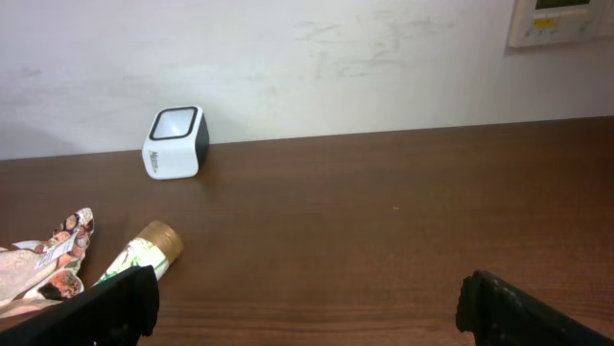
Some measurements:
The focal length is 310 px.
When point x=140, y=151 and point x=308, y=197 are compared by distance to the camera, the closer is point x=308, y=197.
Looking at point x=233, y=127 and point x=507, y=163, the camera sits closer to point x=507, y=163.
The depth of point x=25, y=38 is 0.560 meters.
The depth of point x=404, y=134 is 0.605 meters.
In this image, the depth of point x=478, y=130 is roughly 0.592 meters.
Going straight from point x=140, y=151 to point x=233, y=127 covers 0.208 meters.
